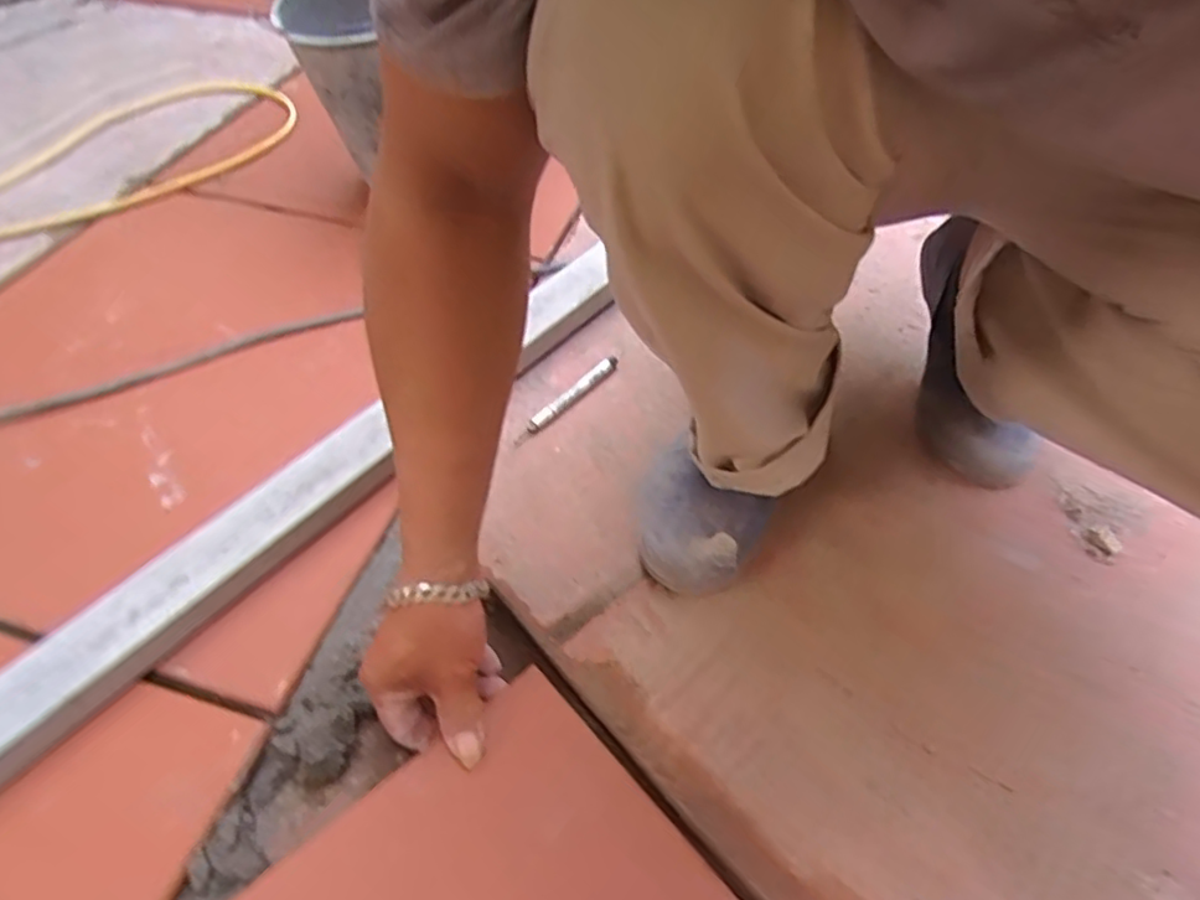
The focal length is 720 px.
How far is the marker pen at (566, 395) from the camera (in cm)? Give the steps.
Edge pixels: (527, 432), (617, 358)
Real size across the view ≈ 10.2 cm
Size in the image = √((617 - 527)² + (432 - 358)²) = 117 px
Distance from the camera = focal length × real size / size in the image = 720 × 10.2 / 117 = 62.8 cm
